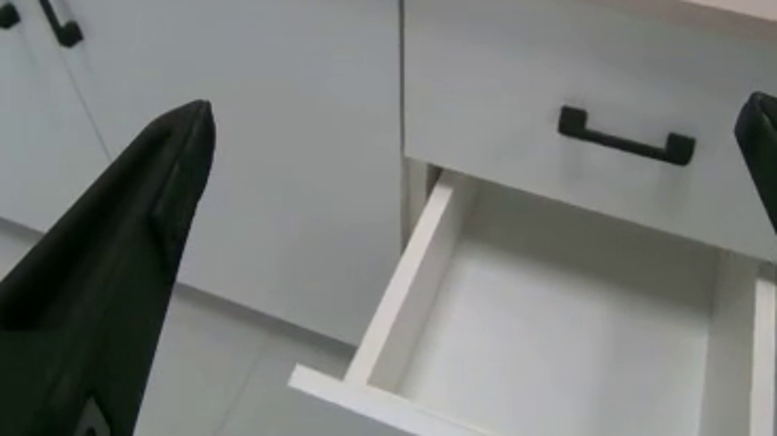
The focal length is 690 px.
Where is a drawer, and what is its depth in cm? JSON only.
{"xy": [557, 379], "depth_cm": 69.1}
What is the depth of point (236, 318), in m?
1.056
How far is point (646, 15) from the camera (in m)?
0.444
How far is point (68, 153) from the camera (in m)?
0.850
